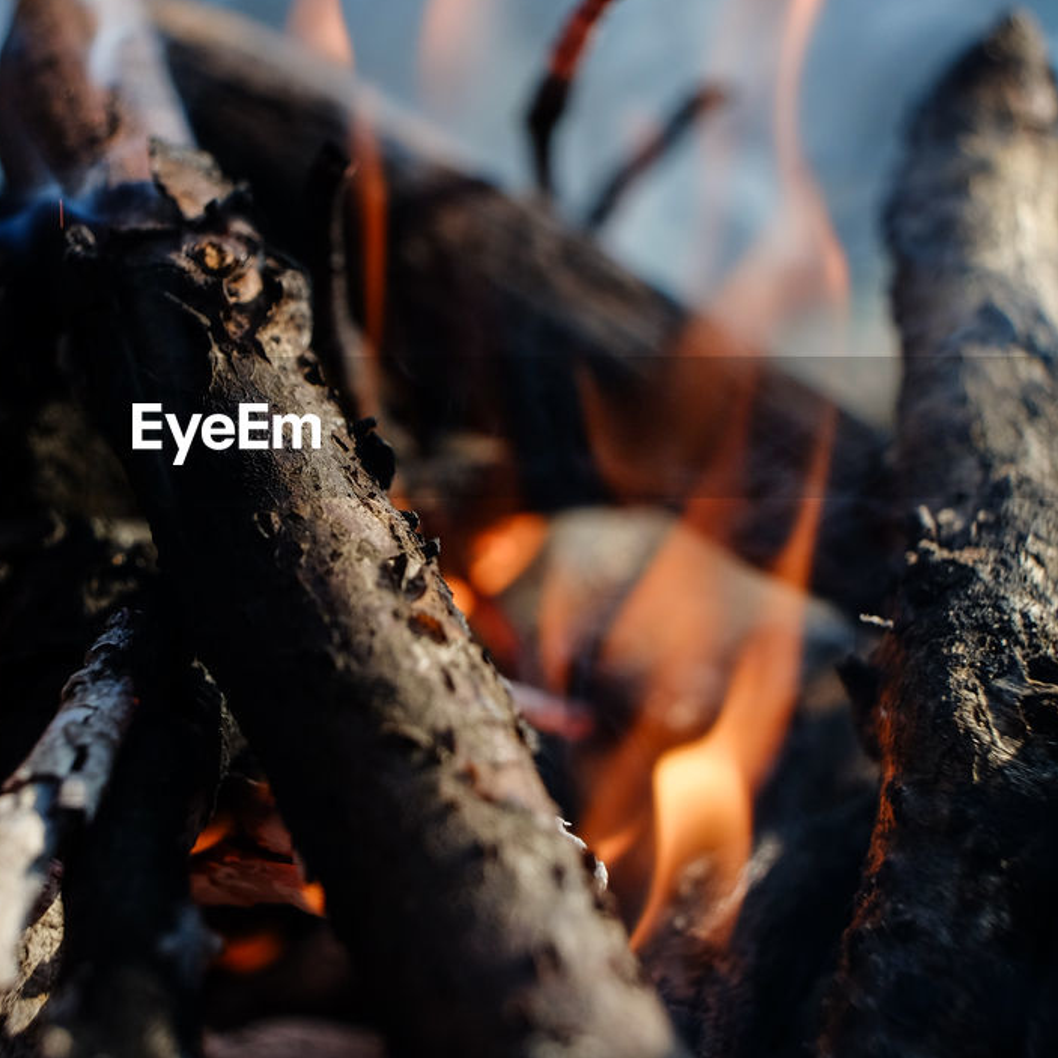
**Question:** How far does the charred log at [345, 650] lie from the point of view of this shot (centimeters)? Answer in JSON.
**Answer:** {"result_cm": 15.2}

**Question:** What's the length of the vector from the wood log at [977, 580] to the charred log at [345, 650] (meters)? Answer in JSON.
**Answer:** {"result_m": 0.124}

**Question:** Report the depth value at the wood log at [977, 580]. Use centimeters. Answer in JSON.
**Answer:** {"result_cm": 19.9}

